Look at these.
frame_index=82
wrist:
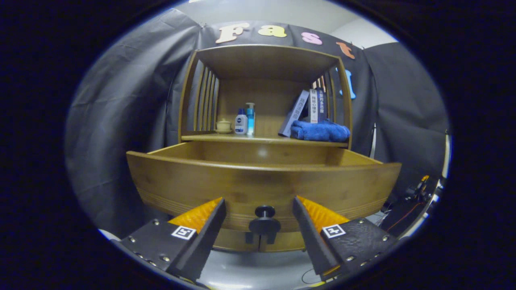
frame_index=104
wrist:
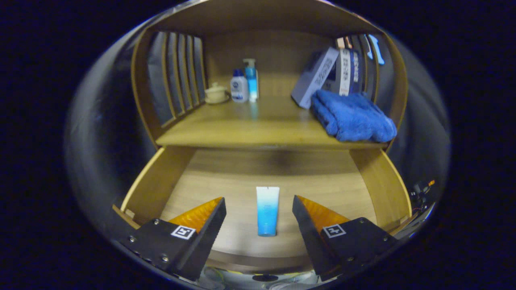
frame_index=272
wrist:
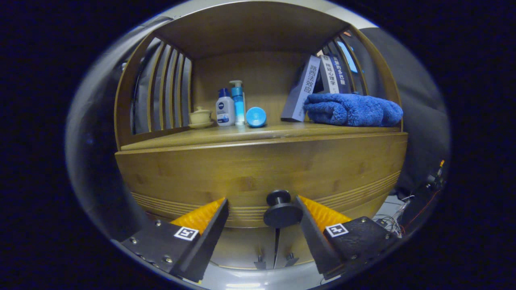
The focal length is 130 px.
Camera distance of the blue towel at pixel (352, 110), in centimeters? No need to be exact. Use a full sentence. The range from the camera to the blue towel at pixel (352, 110) is 14cm.
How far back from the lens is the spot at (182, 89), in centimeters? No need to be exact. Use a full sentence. The z-distance from the camera to the spot at (182, 89) is 37cm.
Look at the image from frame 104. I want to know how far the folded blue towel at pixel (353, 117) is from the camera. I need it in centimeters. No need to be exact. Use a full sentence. From where the picture was taken, the folded blue towel at pixel (353, 117) is about 18cm away.
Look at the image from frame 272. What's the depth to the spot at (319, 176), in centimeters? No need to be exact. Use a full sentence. The camera is separated from the spot at (319, 176) by 14cm.
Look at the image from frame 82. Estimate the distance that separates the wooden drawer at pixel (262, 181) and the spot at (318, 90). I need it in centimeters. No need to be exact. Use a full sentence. Taking depth into account, the wooden drawer at pixel (262, 181) and the spot at (318, 90) are 56cm apart.
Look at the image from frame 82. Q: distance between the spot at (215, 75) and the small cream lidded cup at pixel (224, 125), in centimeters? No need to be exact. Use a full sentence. Between the spot at (215, 75) and the small cream lidded cup at pixel (224, 125), the distance is 32cm.
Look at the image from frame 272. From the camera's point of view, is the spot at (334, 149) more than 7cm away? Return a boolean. True
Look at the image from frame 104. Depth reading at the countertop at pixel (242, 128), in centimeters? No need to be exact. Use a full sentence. Measured from the camera, the countertop at pixel (242, 128) is 26cm away.
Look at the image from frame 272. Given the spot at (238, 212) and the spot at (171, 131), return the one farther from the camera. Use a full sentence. Between the spot at (238, 212) and the spot at (171, 131), the object deeper in the scene is the spot at (171, 131).
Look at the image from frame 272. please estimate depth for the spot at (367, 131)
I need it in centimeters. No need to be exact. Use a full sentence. From the look of it, the spot at (367, 131) is 14cm from the camera.
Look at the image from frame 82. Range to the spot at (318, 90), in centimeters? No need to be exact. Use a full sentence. From the look of it, the spot at (318, 90) is 50cm from the camera.
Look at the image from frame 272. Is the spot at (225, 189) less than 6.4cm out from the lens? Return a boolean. False
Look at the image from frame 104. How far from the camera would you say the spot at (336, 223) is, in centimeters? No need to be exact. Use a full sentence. The z-distance from the camera to the spot at (336, 223) is 8cm.
